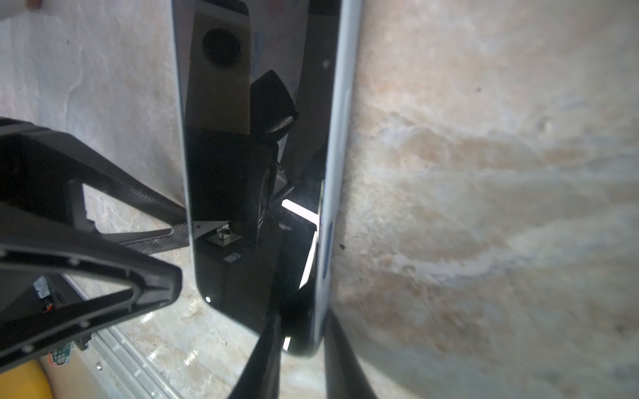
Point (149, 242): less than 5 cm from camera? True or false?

False

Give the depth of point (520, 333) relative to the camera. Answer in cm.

Approximately 6.5 cm

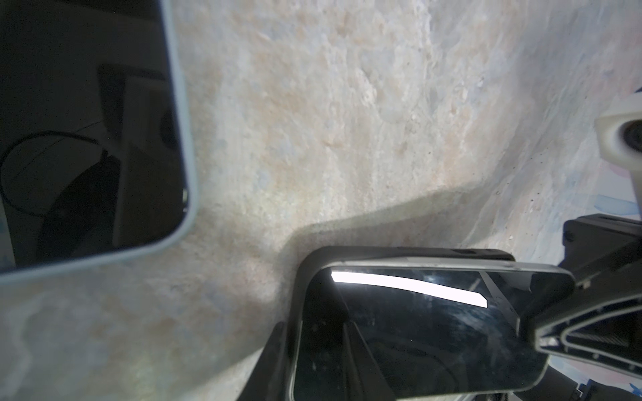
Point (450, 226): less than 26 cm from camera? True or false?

True

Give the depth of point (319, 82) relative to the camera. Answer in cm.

Approximately 8.1 cm

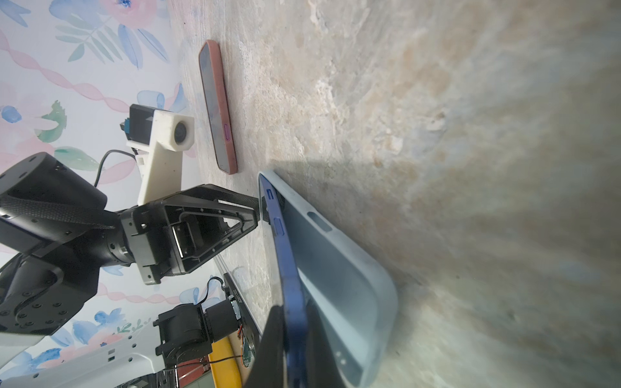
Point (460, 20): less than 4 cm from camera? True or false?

False

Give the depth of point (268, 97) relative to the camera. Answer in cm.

Approximately 17.7 cm

